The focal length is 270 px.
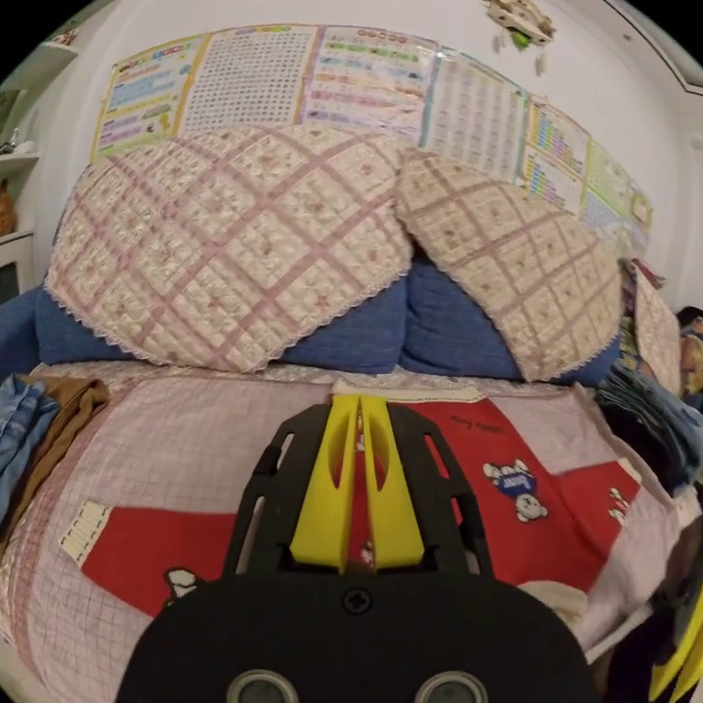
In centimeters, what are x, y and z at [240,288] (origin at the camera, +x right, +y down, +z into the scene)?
(-25.0, -14.8, 57.3)

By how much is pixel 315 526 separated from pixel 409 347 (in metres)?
0.724

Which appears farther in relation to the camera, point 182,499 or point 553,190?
point 553,190

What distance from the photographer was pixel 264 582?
0.138 feet

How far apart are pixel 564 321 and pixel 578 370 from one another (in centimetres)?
20.0

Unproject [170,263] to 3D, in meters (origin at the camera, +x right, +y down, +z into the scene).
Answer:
(-0.428, -0.225, 0.540)

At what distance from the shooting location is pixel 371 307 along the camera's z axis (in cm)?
66.0

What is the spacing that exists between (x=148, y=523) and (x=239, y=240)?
1.910ft

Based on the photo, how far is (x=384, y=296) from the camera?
67.4cm

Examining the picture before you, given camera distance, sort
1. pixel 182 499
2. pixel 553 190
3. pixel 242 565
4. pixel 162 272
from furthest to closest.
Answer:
pixel 553 190, pixel 162 272, pixel 182 499, pixel 242 565

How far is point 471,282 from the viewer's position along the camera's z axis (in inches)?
27.41

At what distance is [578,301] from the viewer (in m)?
0.757

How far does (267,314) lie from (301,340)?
0.101 meters

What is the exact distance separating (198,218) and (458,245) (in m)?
0.683

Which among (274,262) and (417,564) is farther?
(274,262)

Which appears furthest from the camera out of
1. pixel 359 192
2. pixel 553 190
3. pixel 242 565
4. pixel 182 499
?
pixel 553 190

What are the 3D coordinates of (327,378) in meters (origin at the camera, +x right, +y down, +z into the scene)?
(-0.061, 0.067, 0.665)

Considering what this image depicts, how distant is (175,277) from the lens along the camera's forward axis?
542 mm

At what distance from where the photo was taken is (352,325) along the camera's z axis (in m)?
0.650

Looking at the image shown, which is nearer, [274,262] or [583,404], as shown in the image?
[274,262]

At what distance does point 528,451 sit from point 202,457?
647 mm

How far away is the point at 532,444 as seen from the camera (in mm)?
516

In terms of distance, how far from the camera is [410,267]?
73.4 cm
